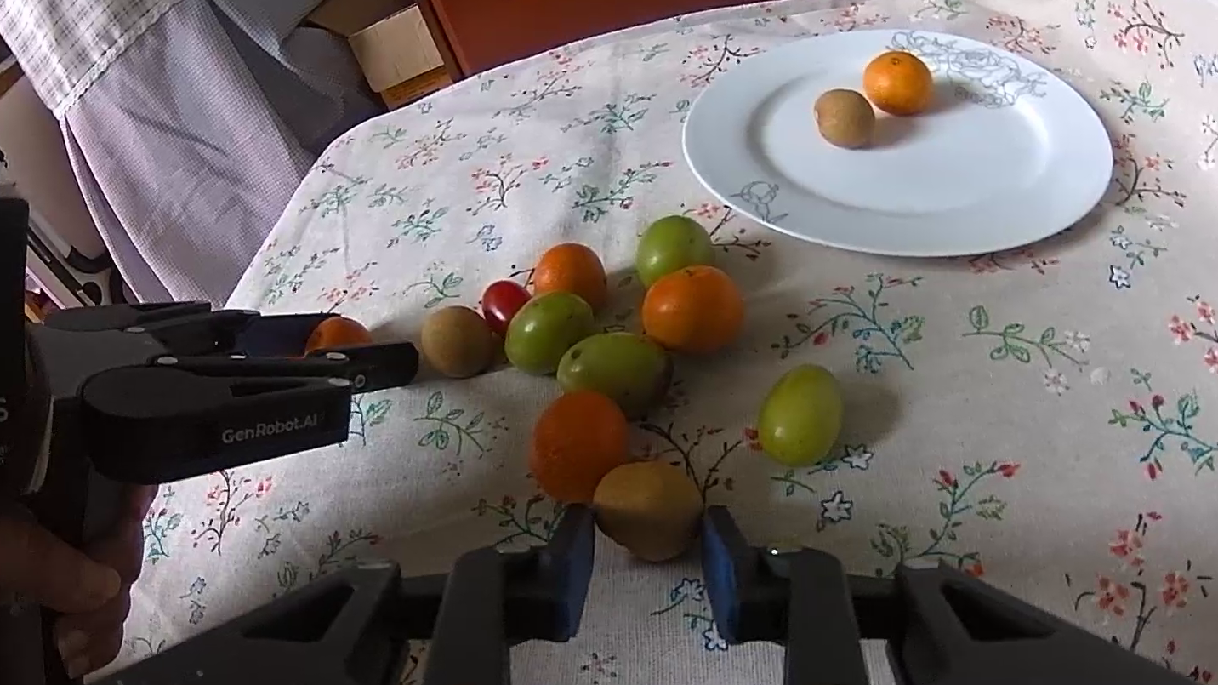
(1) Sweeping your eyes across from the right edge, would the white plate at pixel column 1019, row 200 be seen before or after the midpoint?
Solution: before
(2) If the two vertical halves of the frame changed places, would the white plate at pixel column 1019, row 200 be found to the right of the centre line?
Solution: no
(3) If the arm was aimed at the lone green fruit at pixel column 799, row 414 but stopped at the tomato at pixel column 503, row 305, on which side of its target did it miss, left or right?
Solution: left
